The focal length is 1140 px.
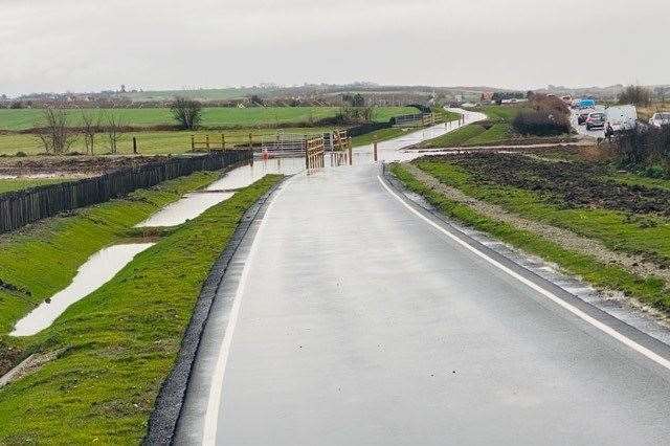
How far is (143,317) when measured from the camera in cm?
1565

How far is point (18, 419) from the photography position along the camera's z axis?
34.2ft

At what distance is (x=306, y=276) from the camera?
61.1 ft

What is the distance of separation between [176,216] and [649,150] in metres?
18.6

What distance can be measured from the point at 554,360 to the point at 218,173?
51.1 meters

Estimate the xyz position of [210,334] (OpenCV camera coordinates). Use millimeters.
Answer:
(-1526, 1371, 13977)

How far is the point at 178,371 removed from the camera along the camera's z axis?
1186 centimetres

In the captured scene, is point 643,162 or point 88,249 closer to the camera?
point 88,249

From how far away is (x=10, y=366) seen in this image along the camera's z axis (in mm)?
15156

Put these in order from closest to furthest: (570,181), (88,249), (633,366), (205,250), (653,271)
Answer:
(633,366), (653,271), (205,250), (88,249), (570,181)

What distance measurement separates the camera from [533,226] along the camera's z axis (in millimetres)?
24516

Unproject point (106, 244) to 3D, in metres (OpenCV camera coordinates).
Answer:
(-6.37, 0.60, 31.67)

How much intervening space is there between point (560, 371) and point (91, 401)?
4489mm

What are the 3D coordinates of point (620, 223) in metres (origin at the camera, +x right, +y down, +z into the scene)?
(6.03, 0.01, 24.03)

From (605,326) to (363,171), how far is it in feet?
133

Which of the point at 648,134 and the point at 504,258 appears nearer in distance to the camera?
the point at 504,258

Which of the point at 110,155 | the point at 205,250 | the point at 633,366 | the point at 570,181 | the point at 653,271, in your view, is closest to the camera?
the point at 633,366

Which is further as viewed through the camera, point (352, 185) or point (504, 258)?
point (352, 185)

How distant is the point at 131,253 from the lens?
29.2 m

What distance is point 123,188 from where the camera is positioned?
140 ft

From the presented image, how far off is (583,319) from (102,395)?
19.2ft

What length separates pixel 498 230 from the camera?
2409cm

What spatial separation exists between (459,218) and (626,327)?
15.0 metres
